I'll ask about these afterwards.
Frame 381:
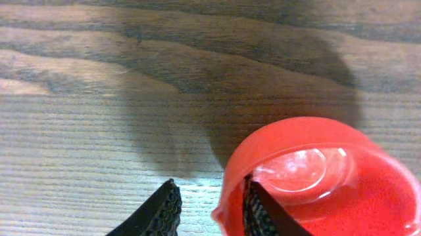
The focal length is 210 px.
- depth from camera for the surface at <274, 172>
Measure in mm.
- about 92 millimetres
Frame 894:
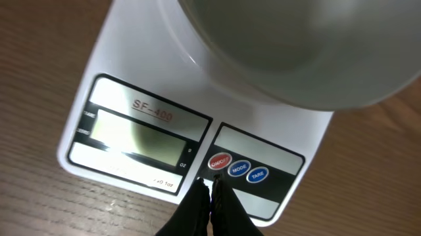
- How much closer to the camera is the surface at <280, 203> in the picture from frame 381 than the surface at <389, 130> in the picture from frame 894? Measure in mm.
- 93 millimetres
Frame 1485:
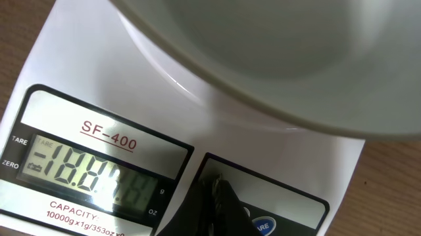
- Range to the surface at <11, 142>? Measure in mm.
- about 82 millimetres
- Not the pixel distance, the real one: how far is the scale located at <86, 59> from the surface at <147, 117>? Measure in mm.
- about 32 millimetres
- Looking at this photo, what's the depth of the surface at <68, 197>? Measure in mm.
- about 88 millimetres
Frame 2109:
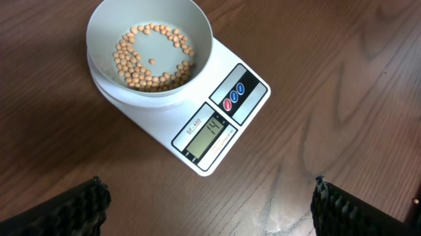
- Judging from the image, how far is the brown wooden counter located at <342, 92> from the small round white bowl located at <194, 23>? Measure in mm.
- about 252 millimetres
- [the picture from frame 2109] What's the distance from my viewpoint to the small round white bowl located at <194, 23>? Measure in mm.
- about 238 millimetres
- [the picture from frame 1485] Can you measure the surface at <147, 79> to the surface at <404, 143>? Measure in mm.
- about 162 millimetres
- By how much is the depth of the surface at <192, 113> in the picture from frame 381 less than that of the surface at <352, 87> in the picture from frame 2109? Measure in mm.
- 244 millimetres
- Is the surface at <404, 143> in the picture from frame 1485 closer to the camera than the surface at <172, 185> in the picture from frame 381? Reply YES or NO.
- NO
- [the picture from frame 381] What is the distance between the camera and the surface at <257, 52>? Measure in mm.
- about 85 millimetres
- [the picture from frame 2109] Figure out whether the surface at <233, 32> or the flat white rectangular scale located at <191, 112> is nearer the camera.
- the flat white rectangular scale located at <191, 112>
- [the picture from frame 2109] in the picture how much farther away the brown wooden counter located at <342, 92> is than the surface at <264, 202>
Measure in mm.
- about 61 millimetres
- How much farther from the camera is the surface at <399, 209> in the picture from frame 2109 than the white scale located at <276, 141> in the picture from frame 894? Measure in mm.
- 163 millimetres
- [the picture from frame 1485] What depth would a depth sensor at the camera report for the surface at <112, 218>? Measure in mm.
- about 91 millimetres
